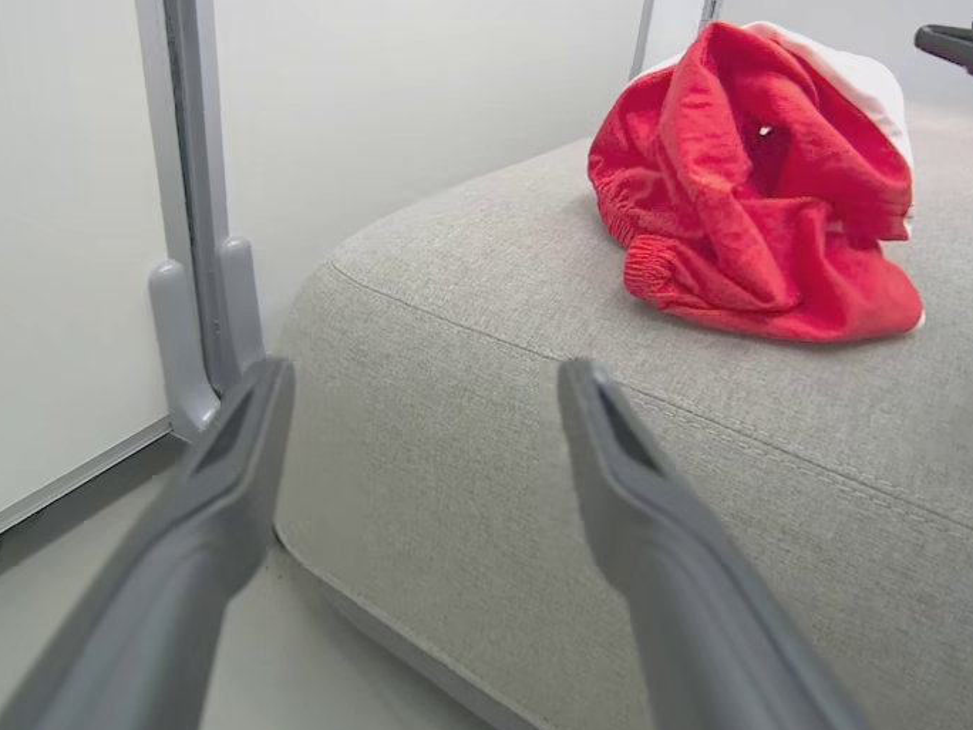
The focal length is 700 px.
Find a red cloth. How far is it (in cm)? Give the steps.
Position in the image: (748, 217)
Edges: (598, 199), (908, 170)
Apparent size = sqrt((908 - 598)^2 + (199 - 170)^2) = 311 px
Actual size: about 15.5 cm
Depth = focal length * actual size / apparent size = 700 * 15.5 / 311 = 34.9 cm
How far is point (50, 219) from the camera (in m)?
0.54
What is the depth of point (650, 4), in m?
1.31
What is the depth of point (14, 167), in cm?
50.1
